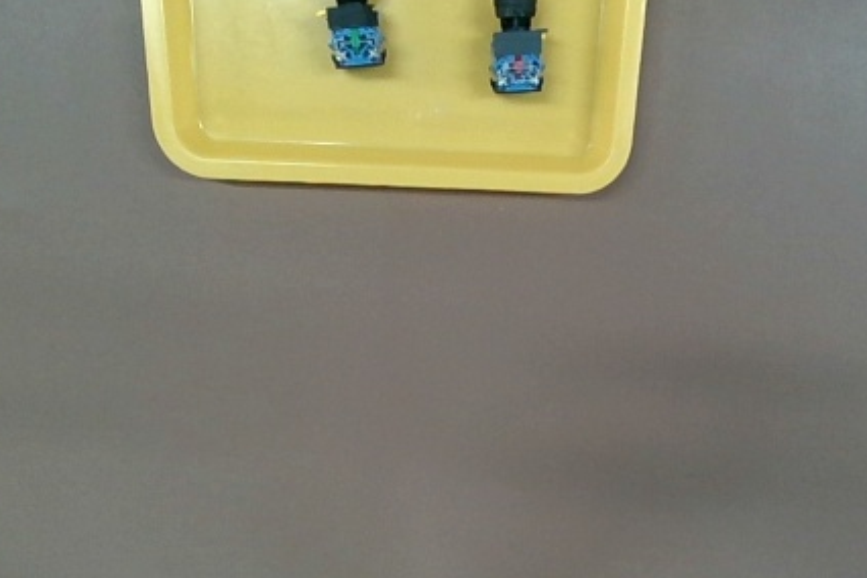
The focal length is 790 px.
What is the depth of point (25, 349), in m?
0.61
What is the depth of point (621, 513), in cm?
69.0
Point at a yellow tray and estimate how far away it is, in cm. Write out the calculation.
Location: (253, 104)
Edges: (147, 44), (640, 44)
Apparent size = 640 − 147 = 493 px
Actual size ≈ 33.5 cm
Distance from the camera = focal length × actual size ÷ apparent size = 790 × 33.5 ÷ 493 = 53.7 cm
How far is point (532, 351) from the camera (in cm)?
63.5
